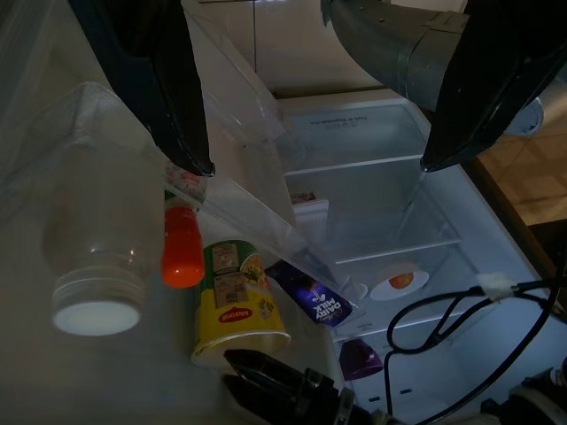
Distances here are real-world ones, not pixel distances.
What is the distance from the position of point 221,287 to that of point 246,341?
2.29 inches

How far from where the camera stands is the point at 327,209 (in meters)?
0.82

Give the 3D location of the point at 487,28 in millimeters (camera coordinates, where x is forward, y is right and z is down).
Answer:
(76, 45, -42)

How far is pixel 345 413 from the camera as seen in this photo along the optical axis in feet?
0.96

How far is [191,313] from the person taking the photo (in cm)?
36.6

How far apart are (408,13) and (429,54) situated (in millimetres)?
70

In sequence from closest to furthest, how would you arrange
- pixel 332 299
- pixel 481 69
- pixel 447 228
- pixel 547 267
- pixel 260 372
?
pixel 481 69
pixel 260 372
pixel 332 299
pixel 547 267
pixel 447 228

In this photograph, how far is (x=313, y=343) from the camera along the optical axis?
0.48 metres

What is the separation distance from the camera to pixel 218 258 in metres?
0.37

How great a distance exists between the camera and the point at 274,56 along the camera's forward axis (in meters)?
0.81

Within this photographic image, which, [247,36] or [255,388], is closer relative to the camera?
[255,388]

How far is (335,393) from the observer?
0.31 metres

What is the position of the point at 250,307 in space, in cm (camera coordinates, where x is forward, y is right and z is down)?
(33.2, -3.0, 8.3)

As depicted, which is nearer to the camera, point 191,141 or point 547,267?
point 191,141

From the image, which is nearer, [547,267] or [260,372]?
[260,372]

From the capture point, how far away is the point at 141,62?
0.218 feet

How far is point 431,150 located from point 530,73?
1.49 inches

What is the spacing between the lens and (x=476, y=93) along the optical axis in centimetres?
8.1

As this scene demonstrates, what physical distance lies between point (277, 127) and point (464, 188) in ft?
1.40

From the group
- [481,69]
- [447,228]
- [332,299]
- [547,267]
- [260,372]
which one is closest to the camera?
[481,69]

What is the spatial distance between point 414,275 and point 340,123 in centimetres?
40.5

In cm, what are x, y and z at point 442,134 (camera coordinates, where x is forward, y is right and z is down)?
(9.9, 4.6, -2.4)

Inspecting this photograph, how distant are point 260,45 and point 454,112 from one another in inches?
31.00
